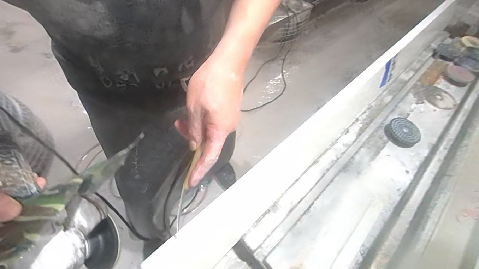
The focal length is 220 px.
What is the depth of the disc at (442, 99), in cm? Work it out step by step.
Edges: (424, 89), (455, 107)
Actual size: about 11.0 cm
Size in the image = sqrt((455 - 424)^2 + (107 - 89)^2) = 36 px
Distance from the camera = focal length * actual size / size in the image = 220 * 11.0 / 36 = 67.2 cm
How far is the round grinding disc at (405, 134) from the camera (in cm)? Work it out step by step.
Edges: (390, 120), (415, 144)
Actual size: about 8.9 cm
Size in the image = sqrt((415 - 390)^2 + (144 - 120)^2) = 35 px
Distance from the camera = focal length * actual size / size in the image = 220 * 8.9 / 35 = 55.9 cm
